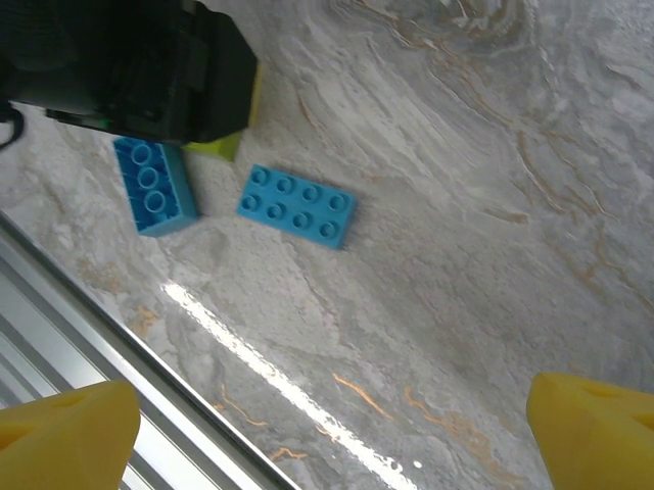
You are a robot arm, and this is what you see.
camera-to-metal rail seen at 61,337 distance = 0.27m
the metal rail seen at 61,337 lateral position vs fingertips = left by 0.18m
